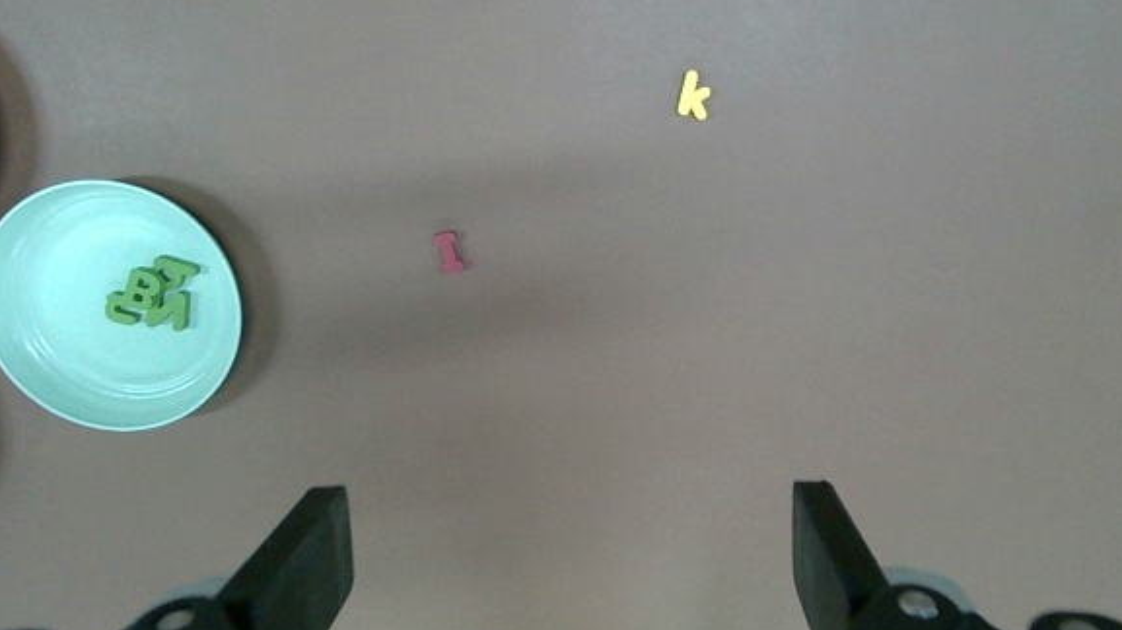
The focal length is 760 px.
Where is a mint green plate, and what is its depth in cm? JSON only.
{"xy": [70, 242], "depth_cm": 57.5}
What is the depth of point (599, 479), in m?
0.624
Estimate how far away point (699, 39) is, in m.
0.559
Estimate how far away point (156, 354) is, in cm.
59.2
